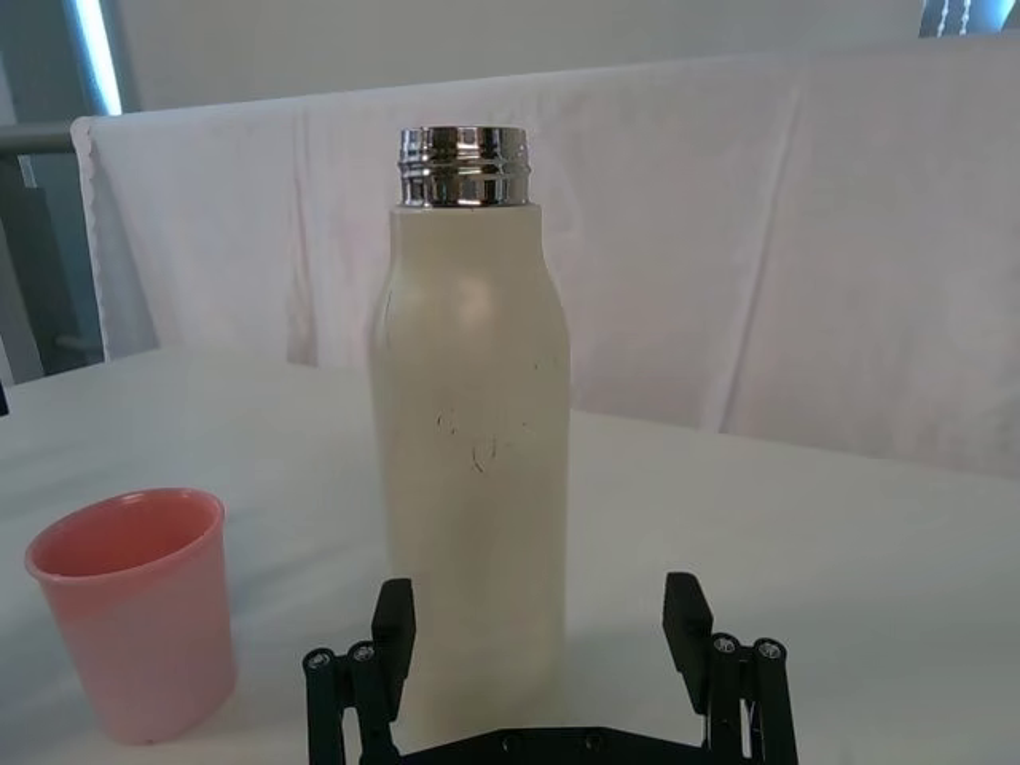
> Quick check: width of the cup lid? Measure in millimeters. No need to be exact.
Looks like 20 millimeters.
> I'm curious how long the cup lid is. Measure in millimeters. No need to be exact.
Around 34 millimeters long.
